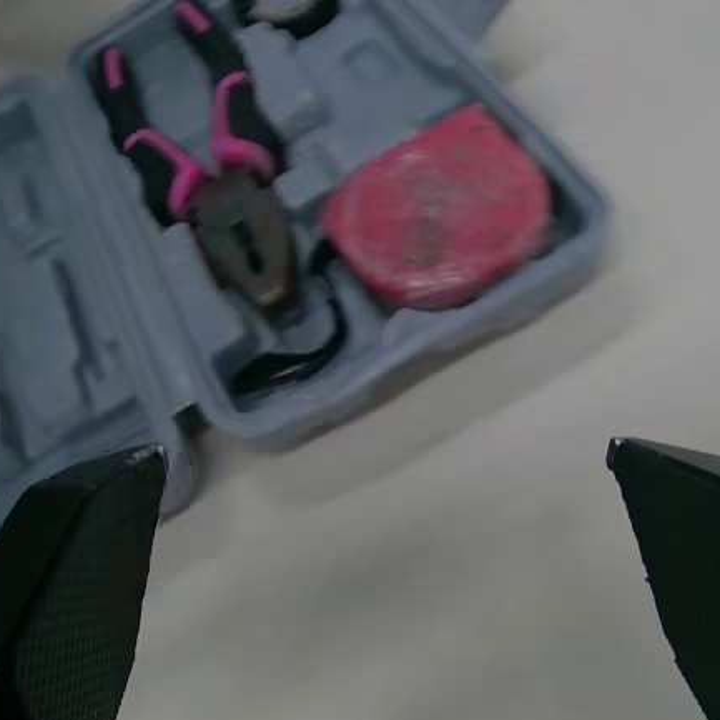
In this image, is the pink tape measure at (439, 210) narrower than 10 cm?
yes
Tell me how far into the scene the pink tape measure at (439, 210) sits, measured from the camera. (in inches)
7.1
